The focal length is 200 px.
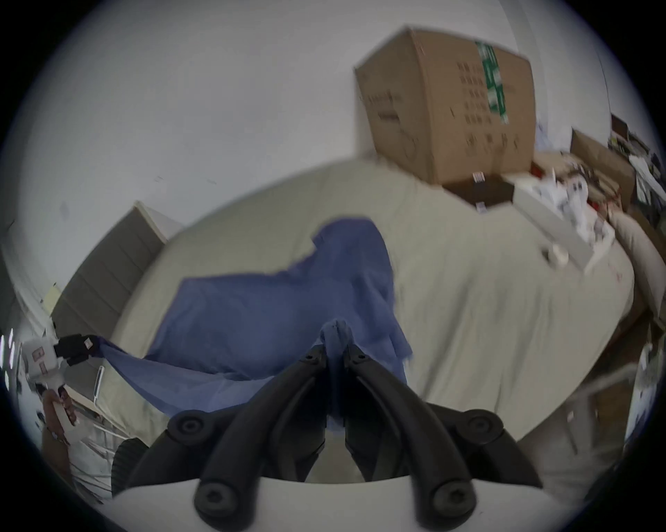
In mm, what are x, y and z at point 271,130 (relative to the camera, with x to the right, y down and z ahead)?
(-314, -692, 813)

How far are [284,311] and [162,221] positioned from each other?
4.223ft

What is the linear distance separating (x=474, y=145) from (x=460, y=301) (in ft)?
1.799

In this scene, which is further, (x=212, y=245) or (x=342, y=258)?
(x=212, y=245)

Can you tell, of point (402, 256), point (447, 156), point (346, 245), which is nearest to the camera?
point (402, 256)

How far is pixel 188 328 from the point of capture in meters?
0.336

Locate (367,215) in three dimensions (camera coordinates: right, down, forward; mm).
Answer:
(80, -116, 435)

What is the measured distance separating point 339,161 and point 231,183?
24.29 inches

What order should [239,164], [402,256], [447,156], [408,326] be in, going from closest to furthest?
[408,326] < [402,256] < [447,156] < [239,164]

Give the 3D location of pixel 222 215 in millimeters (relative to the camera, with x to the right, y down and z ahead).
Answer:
(-484, -221, 757)

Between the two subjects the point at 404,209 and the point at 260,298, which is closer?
the point at 260,298

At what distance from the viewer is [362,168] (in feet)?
2.166

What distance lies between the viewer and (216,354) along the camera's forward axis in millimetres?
279

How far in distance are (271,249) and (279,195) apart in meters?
0.337

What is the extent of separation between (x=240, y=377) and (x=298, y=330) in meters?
0.121

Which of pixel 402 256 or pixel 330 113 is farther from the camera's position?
pixel 330 113

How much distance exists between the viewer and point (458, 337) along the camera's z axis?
20.7 centimetres

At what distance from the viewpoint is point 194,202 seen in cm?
95.4

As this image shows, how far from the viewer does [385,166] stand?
63.0 cm

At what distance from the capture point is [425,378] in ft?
0.618

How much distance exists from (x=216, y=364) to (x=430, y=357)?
32.4 centimetres

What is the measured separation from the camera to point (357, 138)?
0.923 metres

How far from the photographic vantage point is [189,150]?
29.61 inches
